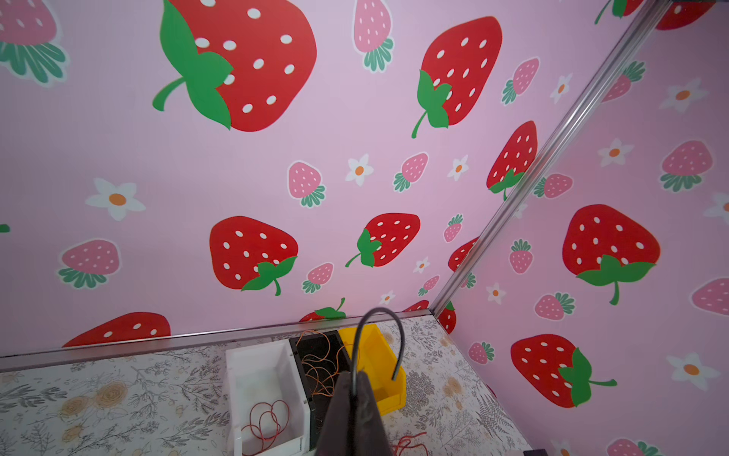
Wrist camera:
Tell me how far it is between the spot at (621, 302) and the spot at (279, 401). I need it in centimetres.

79.3cm.

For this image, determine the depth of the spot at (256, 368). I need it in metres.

0.531m.

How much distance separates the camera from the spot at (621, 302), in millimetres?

589mm.

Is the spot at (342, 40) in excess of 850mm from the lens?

Nope.

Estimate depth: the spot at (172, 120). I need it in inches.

13.6in.

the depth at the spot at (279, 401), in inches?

20.1in.

